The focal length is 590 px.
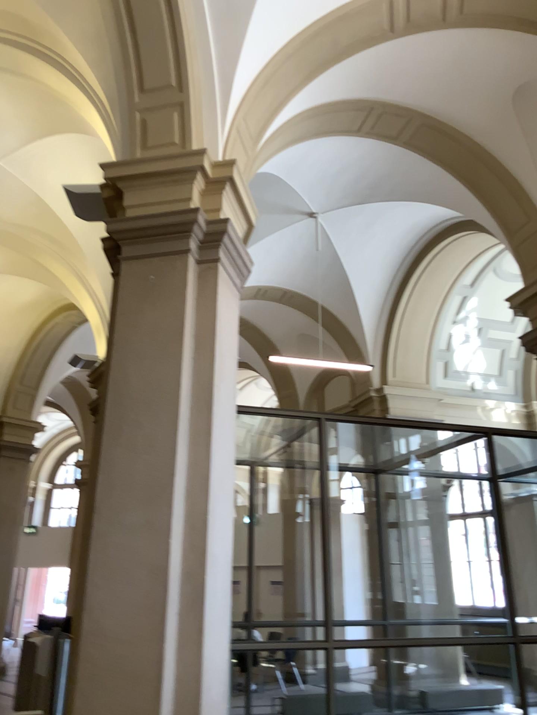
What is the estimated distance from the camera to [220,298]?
459 centimetres

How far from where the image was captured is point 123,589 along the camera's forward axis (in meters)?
3.62

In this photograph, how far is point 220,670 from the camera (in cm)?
366

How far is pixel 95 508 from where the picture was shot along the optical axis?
386cm

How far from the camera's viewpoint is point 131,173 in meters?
4.64

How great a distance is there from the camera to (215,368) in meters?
4.30

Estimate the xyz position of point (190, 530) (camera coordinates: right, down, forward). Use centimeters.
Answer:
(-51, 113, 381)

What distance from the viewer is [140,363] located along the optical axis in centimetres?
414

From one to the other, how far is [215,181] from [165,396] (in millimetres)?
1805

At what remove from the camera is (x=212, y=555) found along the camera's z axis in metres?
3.80

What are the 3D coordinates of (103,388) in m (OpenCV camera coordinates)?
(-1.18, 0.23, 4.21)

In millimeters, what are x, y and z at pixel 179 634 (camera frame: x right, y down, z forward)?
(-548, 1686, 3586)

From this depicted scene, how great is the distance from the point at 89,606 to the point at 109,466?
86 centimetres

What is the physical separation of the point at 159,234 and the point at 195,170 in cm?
60

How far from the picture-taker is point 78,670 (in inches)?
140

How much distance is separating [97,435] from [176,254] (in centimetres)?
145
